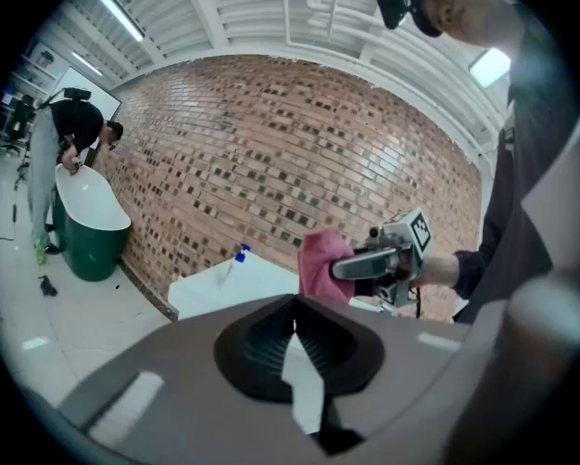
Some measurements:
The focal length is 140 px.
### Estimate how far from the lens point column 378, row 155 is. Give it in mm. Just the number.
751

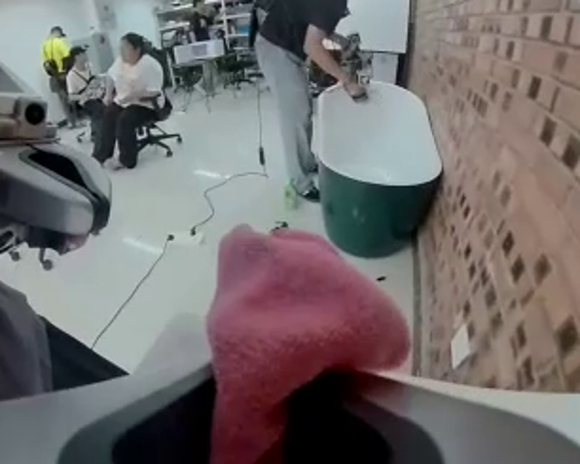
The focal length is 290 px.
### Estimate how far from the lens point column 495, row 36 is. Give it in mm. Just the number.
636

